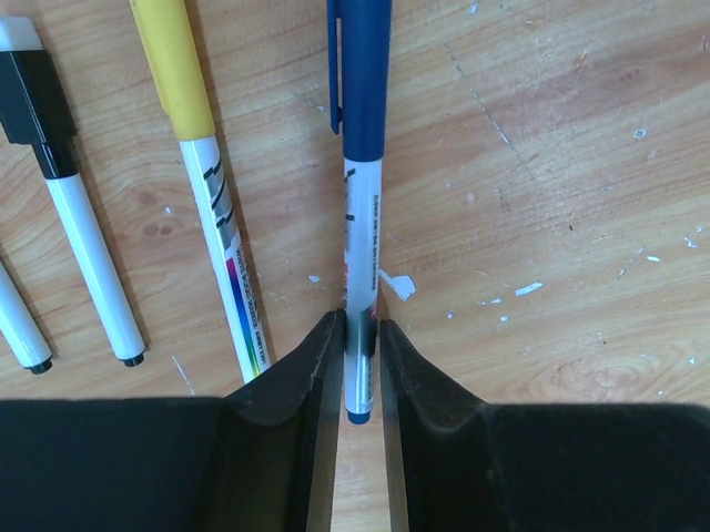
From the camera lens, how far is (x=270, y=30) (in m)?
0.11

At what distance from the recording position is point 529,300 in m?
0.14

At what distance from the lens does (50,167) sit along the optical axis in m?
0.12

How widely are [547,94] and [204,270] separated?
4.62 inches

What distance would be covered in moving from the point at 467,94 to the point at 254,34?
0.192ft

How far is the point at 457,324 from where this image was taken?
5.86 inches

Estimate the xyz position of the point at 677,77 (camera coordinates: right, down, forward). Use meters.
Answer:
(0.081, -0.050, 0.110)

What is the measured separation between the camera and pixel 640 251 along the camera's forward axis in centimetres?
13.2

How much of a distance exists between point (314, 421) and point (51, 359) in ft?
0.50

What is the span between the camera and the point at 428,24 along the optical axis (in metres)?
0.11

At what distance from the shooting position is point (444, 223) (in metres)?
0.13

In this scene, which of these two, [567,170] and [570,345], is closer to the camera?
[567,170]

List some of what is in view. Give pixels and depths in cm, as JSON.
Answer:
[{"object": "yellow-capped pen", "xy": [205, 188], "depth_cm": 12.3}, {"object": "blue-capped pen", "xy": [359, 165], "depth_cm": 9.7}, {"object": "black-capped white pen", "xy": [67, 211], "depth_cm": 12.9}]

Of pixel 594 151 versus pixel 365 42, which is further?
pixel 594 151

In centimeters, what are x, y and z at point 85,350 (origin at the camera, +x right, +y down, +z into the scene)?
(-10.7, 3.1, 16.7)

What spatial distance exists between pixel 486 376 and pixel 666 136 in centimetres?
9.4

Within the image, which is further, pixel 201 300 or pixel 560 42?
pixel 201 300

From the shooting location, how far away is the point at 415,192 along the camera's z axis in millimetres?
129
